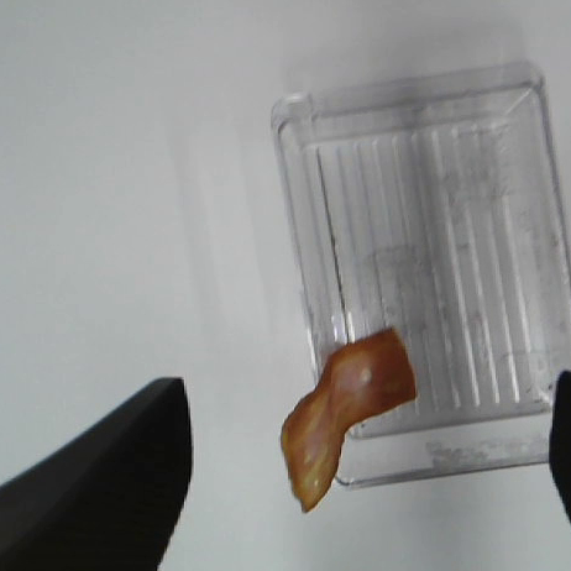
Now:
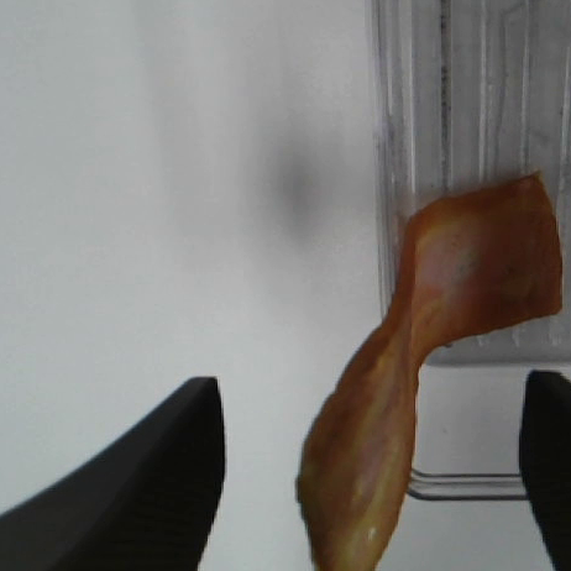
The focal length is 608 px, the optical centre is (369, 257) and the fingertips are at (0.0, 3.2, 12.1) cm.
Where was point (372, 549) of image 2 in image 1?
[317, 490]
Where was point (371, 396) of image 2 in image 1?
[310, 417]
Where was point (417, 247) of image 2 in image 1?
[336, 369]
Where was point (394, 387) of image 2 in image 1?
[322, 420]
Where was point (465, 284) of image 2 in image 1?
[365, 389]
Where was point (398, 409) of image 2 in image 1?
[326, 432]
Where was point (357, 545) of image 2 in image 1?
[309, 483]
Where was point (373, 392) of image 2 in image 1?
[311, 416]
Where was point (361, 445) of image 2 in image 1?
[306, 437]
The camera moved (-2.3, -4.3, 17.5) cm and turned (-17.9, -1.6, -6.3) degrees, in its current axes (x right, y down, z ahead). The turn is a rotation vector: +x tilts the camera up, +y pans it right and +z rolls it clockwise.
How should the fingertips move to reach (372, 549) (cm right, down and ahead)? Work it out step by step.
Match in image 1: (317, 490)
Lens distortion: small
With the camera's turn undone = (317, 490) rotated by (17.9, 1.6, 6.3) degrees = (323, 284)
Disparity in y = 284 − 549 = -265 px
Pixels from centre = 284 − 257 = 27 px
Depth = (focal length × move down − pixels from centre × move ahead) ÷ disparity = (608 × (-4.3) − 27 × 17.5) ÷ (-265) = (-2614.4 − 472.5) ÷ (-265) = -3086.9 ÷ (-265) = 11.6 cm
Right of the camera = (x − centre x) × depth ÷ focal length = (372 − 369) × 11.6 ÷ 608 = 0.1 cm
Down from the camera = (y − centre y) × depth ÷ focal length = (549 − 257) × 11.6 ÷ 608 = 5.6 cm
From the fingertips = (right, down, depth) − fingertips = (0.1, 5.6, 11.6) − (0.0, 3.2, 12.1) = (0.1, 2.4, -0.5) cm
Between the fingers? no
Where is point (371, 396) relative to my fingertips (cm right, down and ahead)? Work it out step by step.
Match in image 1: (310, 417)
Lens distortion: small
With the camera's turn undone = (310, 417) rotated by (17.9, 1.6, 6.3) degrees = (322, 217)
Disparity in y = 217 − 396 = -179 px
Pixels from centre = 217 − 257 = -40 px
Depth = (focal length × move down − pixels from centre × move ahead) ÷ disparity = (608 × (-4.3) − (-40) × 17.5) ÷ (-179) = (-2614.4 − (-700)) ÷ (-179) = -1914.4 ÷ (-179) = 10.7 cm
Right of the camera = (x − centre x) × depth ÷ focal length = (371 − 369) × 10.7 ÷ 608 = 0.0 cm
Down from the camera = (y − centre y) × depth ÷ focal length = (396 − 257) × 10.7 ÷ 608 = 2.4 cm
From the fingertips = (right, down, depth) − fingertips = (0.0, 2.4, 10.7) − (0.0, 3.2, 12.1) = (0.0, -0.8, -1.4) cm
Between the fingers? maybe
